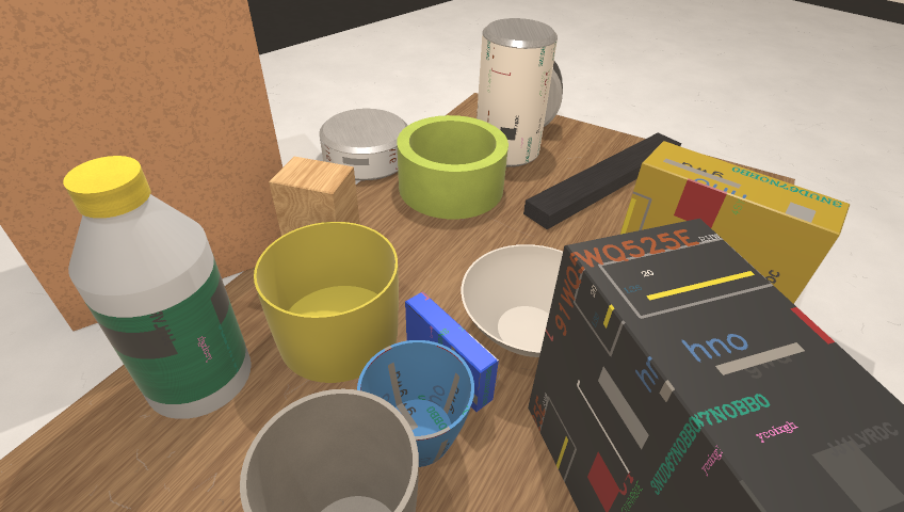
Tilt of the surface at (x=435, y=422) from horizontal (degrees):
0
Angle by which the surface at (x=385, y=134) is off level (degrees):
0
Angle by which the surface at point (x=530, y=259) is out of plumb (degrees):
32
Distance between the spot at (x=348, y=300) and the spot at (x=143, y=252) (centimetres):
15.1
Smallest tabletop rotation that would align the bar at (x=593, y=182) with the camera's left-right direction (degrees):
40
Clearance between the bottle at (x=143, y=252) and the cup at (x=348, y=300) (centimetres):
1.6
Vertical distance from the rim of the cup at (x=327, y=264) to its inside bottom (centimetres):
5.6
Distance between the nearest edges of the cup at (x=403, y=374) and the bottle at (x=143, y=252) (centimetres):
8.2
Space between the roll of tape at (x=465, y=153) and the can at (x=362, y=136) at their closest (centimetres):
0.4
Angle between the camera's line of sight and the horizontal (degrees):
42
